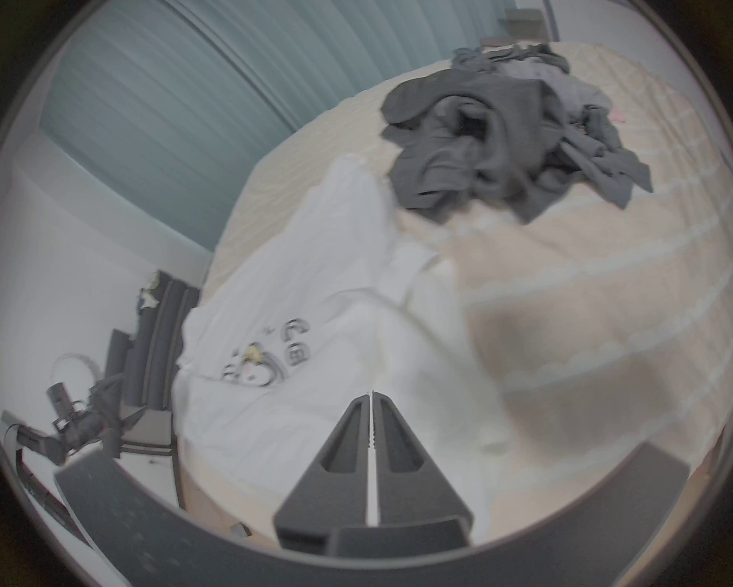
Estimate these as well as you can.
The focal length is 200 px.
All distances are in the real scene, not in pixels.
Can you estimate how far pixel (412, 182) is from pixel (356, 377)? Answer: Around 20.4 centimetres.
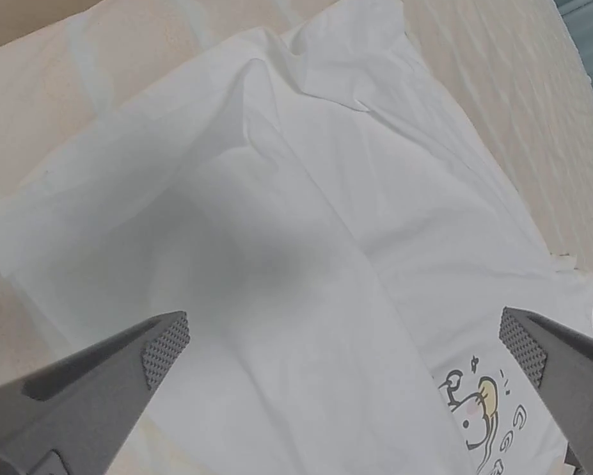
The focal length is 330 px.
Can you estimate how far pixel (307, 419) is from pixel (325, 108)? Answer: Around 20.2 centimetres.
